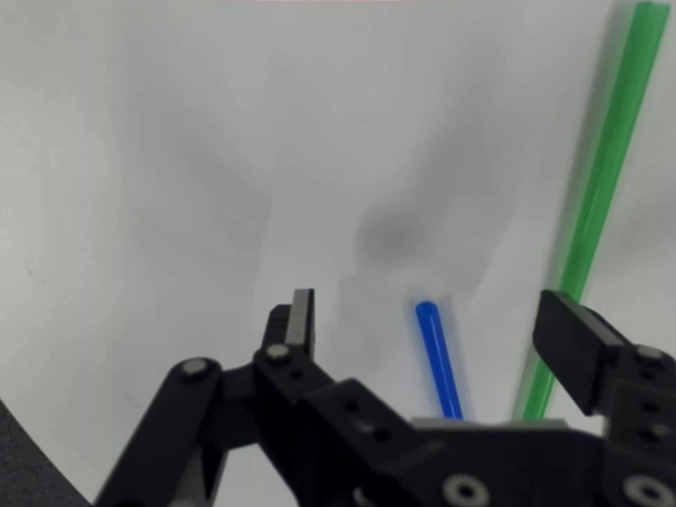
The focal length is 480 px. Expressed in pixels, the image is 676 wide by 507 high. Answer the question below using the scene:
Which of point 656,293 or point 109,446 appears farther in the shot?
point 109,446

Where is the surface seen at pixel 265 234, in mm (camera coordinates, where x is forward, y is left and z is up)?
(173, 26, 7)

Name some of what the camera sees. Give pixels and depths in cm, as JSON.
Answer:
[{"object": "bench", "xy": [97, 212], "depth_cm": 17.1}, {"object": "blue stick", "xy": [439, 362], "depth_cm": 19.9}, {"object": "green stick", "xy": [605, 169], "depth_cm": 15.3}, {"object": "green straw", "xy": [596, 212], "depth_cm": 16.1}]

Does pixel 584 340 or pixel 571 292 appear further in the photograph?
pixel 571 292

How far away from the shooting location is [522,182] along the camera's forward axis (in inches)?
6.27

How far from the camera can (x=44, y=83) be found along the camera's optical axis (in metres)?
0.147

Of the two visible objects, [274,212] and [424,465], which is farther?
[274,212]

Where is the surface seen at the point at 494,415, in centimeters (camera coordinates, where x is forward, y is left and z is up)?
(21.8, -7.1, -7.3)

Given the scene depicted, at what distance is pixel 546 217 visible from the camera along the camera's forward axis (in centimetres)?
16.6

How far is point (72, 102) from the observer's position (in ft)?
0.492

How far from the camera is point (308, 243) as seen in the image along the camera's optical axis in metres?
0.175

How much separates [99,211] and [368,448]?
13.5cm

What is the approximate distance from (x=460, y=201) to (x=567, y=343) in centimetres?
5.5

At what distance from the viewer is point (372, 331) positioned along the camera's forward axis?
0.196 m

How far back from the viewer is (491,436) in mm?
86

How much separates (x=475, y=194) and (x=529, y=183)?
0.057 feet

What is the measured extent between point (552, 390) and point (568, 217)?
0.278ft

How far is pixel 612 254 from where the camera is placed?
17.3 cm
